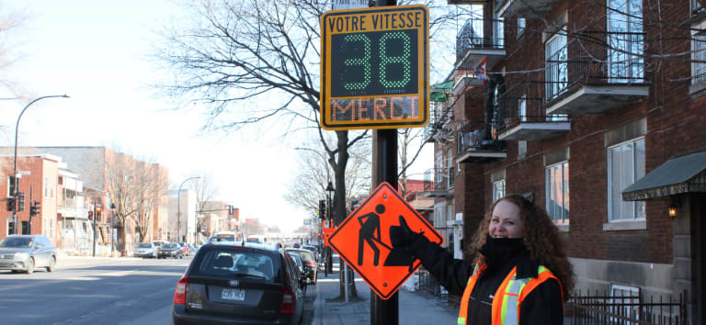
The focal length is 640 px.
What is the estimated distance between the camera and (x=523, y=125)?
15.3 metres

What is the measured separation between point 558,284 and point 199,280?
6642 mm

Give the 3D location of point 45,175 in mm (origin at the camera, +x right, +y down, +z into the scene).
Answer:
(-26664, 1156, 55500)

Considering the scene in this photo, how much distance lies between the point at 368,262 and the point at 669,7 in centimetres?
887

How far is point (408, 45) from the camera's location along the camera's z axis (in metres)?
4.95

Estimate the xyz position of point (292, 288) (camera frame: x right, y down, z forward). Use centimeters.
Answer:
(-86, 180, 912)

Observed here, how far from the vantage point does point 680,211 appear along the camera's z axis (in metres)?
10.3

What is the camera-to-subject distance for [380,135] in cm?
509

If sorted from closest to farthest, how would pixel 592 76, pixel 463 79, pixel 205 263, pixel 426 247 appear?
pixel 426 247, pixel 205 263, pixel 592 76, pixel 463 79

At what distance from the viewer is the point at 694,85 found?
10141 millimetres

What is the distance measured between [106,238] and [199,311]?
67.3 meters

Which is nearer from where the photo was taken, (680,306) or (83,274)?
(680,306)

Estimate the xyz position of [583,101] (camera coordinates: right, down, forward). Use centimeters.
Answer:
(442, -117, 1229)

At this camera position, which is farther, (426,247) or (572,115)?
(572,115)

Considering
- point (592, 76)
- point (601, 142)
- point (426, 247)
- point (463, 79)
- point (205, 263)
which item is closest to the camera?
point (426, 247)

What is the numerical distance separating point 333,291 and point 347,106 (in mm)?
17882

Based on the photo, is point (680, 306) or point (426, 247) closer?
point (426, 247)

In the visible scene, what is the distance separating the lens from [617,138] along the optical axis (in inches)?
498

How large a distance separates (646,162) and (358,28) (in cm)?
837

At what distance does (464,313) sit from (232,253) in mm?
6429

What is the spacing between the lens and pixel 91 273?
25.9 meters

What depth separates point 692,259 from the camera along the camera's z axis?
9.97m

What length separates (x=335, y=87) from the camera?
197 inches
